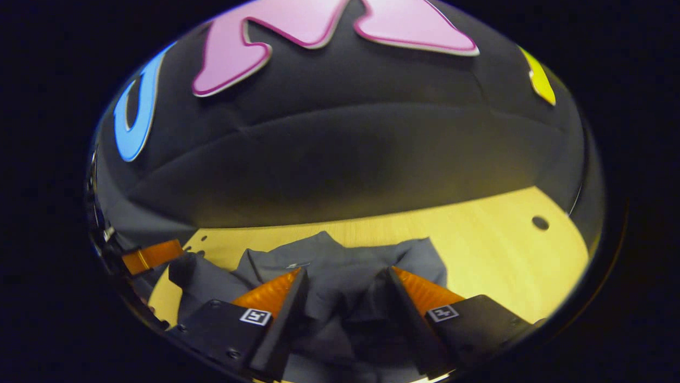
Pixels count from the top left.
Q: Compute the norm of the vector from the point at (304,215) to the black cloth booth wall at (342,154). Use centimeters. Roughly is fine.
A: ~17 cm.
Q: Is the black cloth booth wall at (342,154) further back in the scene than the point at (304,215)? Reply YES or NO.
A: NO.
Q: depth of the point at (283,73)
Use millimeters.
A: ~144 mm.
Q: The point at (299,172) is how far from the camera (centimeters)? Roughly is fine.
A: ~26 cm.
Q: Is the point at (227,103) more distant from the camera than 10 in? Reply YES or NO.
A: NO.
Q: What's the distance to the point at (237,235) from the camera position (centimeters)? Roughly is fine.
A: ~38 cm.
